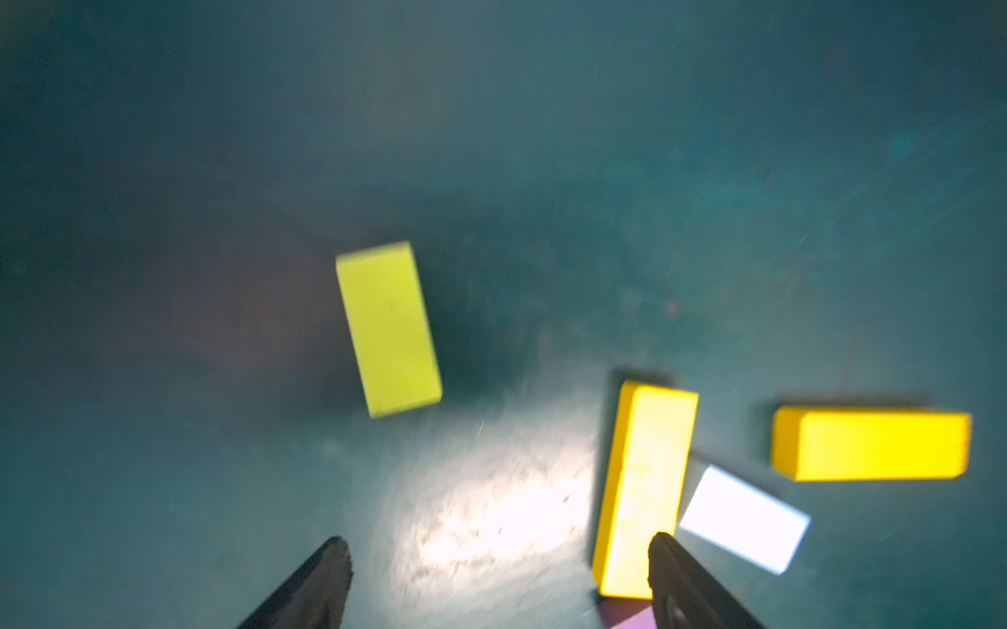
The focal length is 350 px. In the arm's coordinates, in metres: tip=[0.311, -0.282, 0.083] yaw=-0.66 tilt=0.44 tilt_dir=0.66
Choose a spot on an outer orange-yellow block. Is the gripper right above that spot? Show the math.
Outer orange-yellow block: at (655, 418)
Going straight down, the gripper lands at: (480, 444)
Offset right in the picture ≈ 0.077 m
Offset up in the picture ≈ 0.013 m
Picture right, in the arm's axes = (cos(yaw), sin(yaw)) = (cos(-0.66), sin(-0.66)) = (0.790, -0.613)
Picture up, in the arm's axes = (-sin(yaw), cos(yaw)) = (0.613, 0.790)
Move = offset right × picture right + offset up × picture up = 0.077 × (0.790, -0.613) + 0.013 × (0.613, 0.790) = (0.069, -0.037) m
Goal = tip + move = (0.311, -0.282) + (0.069, -0.037) = (0.380, -0.319) m
Distance to move = √(0.069² + (-0.037)²) = 0.078 m
Lined up (within 0.02 m)? 0.078 ≥ 0.02, so no
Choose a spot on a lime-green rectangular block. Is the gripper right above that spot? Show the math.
Lime-green rectangular block: at (379, 278)
Going straight down, the gripper lands at: (480, 444)
Offset right in the picture ≈ -0.041 m
Offset up in the picture ≈ 0.069 m
Picture right, in the arm's axes = (cos(yaw), sin(yaw)) = (cos(-0.66), sin(-0.66)) = (0.790, -0.613)
Picture up, in the arm's axes = (-sin(yaw), cos(yaw)) = (0.613, 0.790)
Move = offset right × picture right + offset up × picture up = -0.041 × (0.790, -0.613) + 0.069 × (0.613, 0.790) = (0.010, 0.080) m
Goal = tip + move = (0.311, -0.282) + (0.010, 0.080) = (0.321, -0.202) m
Distance to move = √(0.010² + 0.080²) = 0.081 m
Lined up (within 0.02 m)? 0.081 ≥ 0.02, so no
